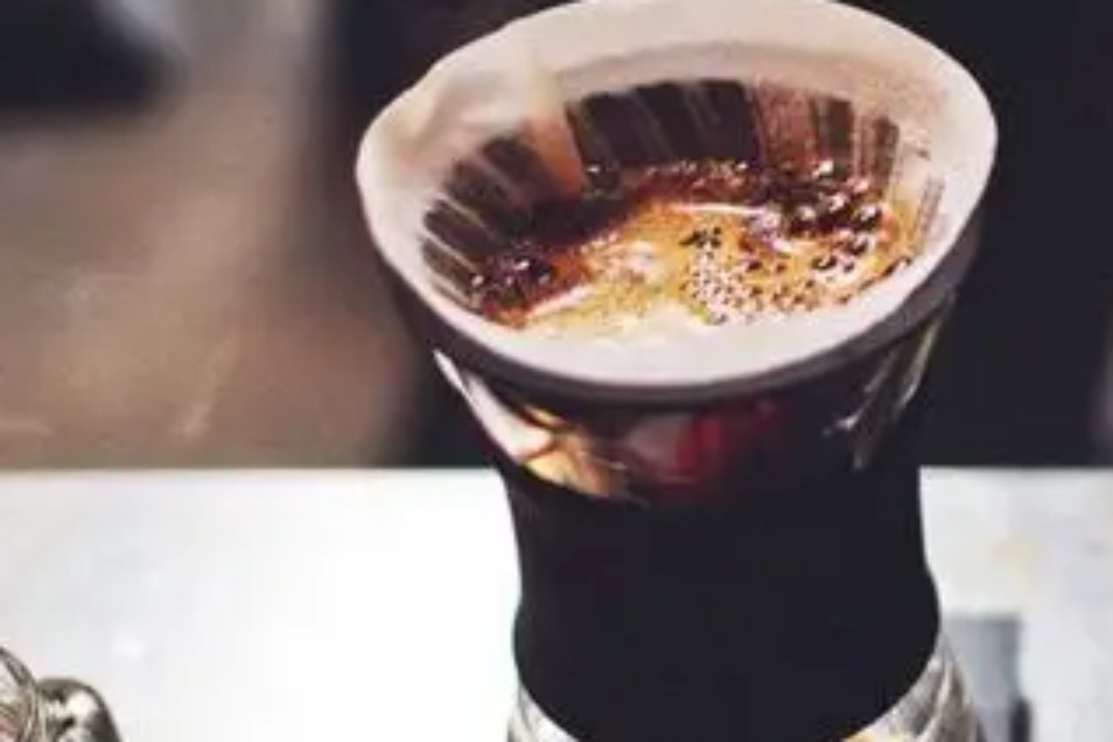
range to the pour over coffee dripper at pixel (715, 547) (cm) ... 86
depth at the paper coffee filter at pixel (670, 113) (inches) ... 36
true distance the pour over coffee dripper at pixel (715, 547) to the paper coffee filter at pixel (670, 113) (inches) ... 4
